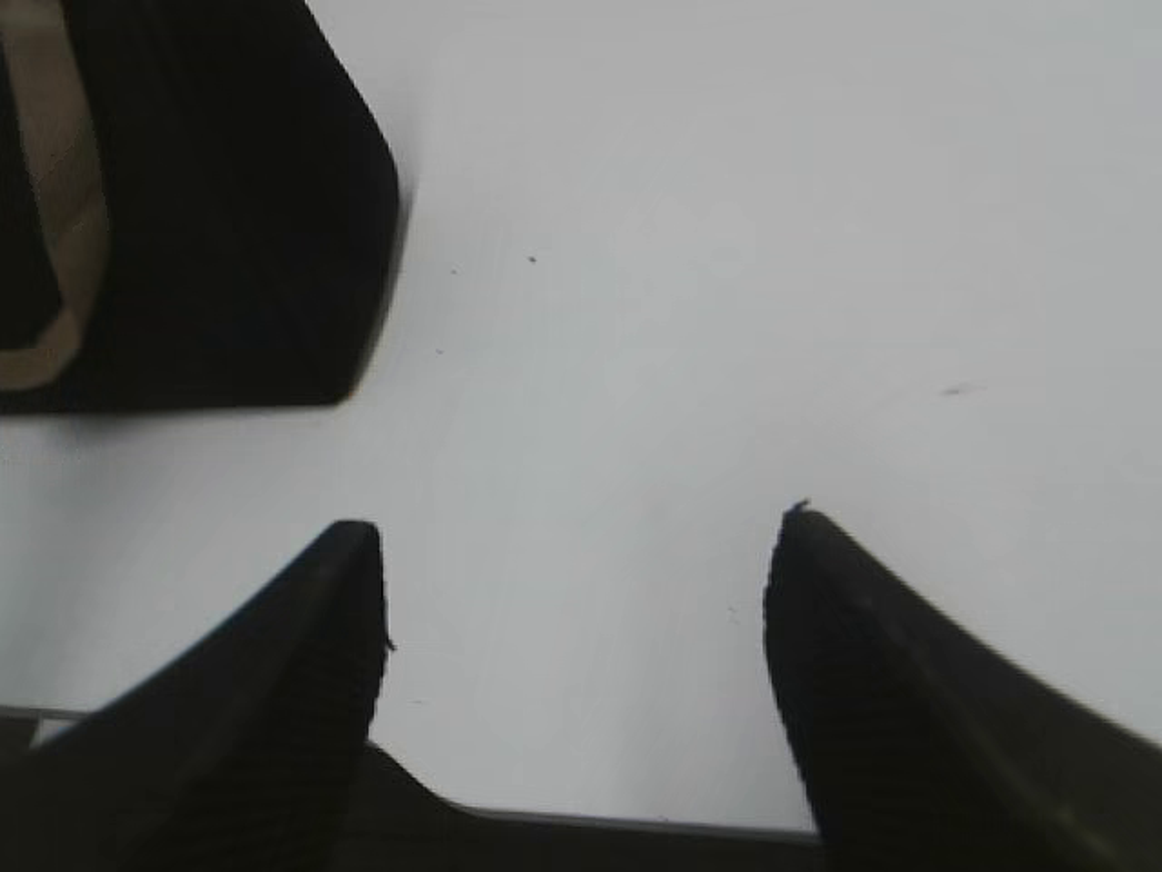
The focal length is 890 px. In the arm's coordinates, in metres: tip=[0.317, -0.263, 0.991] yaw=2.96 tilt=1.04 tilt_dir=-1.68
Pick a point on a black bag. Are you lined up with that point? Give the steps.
Black bag: at (218, 202)
Where the gripper would land if lowered straight down: (646, 853)
Gap right in the picture ≈ -0.144 m
Gap up in the picture ≈ 0.210 m
Picture right, in the arm's axes = (cos(yaw), sin(yaw)) = (cos(2.96), sin(2.96)) = (-0.984, 0.181)
Picture up, in the arm's axes = (-sin(yaw), cos(yaw)) = (-0.181, -0.984)
Move = gap right × picture right + gap up × picture up = -0.144 × (-0.984, 0.181) + 0.210 × (-0.181, -0.984) = (0.104, -0.233) m
Goal = tip + move = (0.317, -0.263) + (0.104, -0.233) = (0.421, -0.496) m
Length of the move = √(0.104² + (-0.233)²) = 0.255 m
Lined up (within 0.02 m)? 0.255 ≥ 0.02, so no
